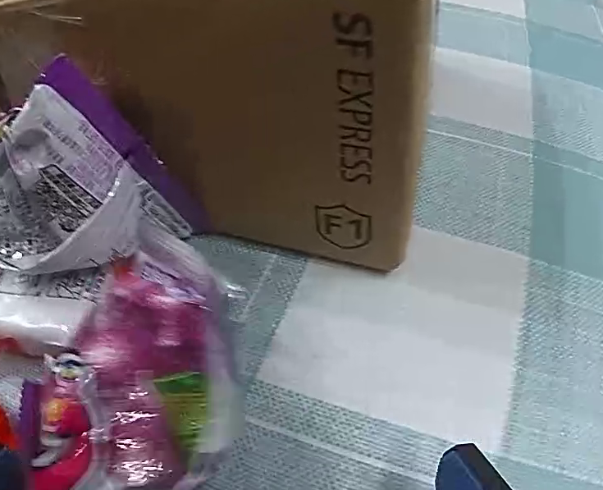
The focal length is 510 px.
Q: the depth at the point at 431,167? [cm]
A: Around 19.9 cm
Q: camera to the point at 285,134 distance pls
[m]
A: Around 0.134 m
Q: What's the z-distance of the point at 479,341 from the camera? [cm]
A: Around 14.8 cm
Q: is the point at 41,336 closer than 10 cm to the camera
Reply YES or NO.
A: NO
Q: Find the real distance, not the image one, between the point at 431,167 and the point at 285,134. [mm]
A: Around 87 mm
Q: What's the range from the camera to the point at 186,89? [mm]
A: Around 131 mm
